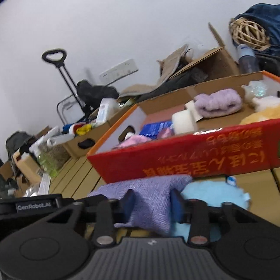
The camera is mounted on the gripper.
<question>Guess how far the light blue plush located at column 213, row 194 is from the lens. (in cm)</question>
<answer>12.4cm</answer>
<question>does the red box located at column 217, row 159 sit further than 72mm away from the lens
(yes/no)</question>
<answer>Yes</answer>
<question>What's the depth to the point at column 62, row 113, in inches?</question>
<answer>48.1in</answer>
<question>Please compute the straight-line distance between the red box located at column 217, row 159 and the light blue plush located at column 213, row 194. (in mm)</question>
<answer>49mm</answer>
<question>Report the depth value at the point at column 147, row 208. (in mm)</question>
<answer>126mm</answer>
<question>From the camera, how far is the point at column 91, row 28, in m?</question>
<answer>0.822m</answer>
